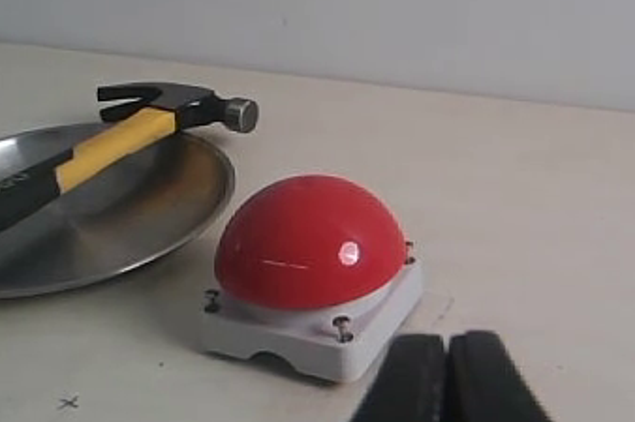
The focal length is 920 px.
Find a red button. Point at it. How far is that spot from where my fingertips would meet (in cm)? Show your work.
Where the fingertips would meet: at (449, 405), depth ≈ 12.0 cm
Red button: at (312, 241), depth ≈ 42.0 cm
Forward = object depth - fingertip depth = 42.0 - 12.0 = 30.0 cm
Right of the fingertips ≈ -5.8 cm
Down from the fingertips ≈ 0.9 cm
Distance = sqrt(forward^2 + right^2 + down^2) = sqrt(30.0^2 + (-5.8)^2 + 0.9^2) = 30.6 cm
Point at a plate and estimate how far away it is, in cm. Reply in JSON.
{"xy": [153, 199], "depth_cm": 58.9}
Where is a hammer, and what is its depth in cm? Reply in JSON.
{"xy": [162, 109], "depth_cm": 60.4}
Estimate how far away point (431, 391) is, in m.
0.099
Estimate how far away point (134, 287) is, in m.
0.504
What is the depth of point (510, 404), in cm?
9.6
